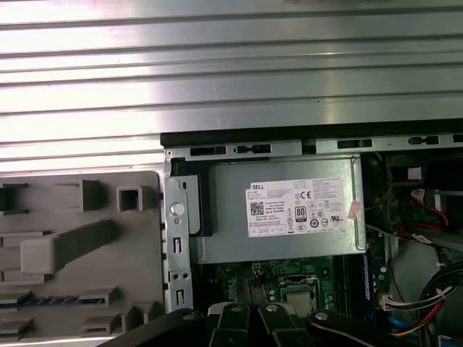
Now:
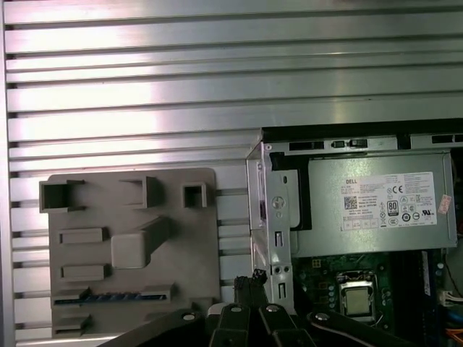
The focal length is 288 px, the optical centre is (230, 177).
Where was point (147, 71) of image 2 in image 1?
[92, 74]
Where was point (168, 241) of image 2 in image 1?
[110, 245]
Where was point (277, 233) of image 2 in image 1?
[175, 239]
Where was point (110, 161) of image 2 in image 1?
[54, 164]
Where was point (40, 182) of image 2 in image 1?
out of view
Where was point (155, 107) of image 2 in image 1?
[100, 110]
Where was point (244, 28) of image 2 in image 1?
[190, 31]
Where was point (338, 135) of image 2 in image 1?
[240, 140]
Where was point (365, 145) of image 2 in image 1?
[268, 150]
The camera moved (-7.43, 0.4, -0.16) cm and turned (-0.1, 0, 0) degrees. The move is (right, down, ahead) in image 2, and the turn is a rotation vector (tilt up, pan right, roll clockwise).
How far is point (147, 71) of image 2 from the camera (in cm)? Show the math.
Match in image 1: (92, 74)
Lens distortion: small
Without the rotation = (92, 74) rotated by (0.1, 0, 0) degrees = (92, 73)
Disparity in x = 92 - 147 = -55 px
Pixels from centre = 92 - 230 = -138 px
Depth = (focal length × move right - pixels from centre × move ahead) / disparity = (288 × (-7.43) - (-138) × (-0.16)) / (-55) = (-2139.84 - 22.08) / (-55) = -2161.92 / (-55) = 39.3 cm
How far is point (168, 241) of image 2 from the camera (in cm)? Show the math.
Match in image 1: (110, 245)
Lens distortion: small
Without the rotation = (110, 245) rotated by (0.1, 0, 0) degrees = (110, 244)
Disparity in x = 110 - 168 = -58 px
Pixels from centre = 110 - 230 = -120 px
Depth = (focal length × move right - pixels from centre × move ahead) / disparity = (288 × (-7.43) - (-120) × (-0.16)) / (-58) = (-2139.84 - 19.2) / (-58) = -2159.04 / (-58) = 37.2 cm
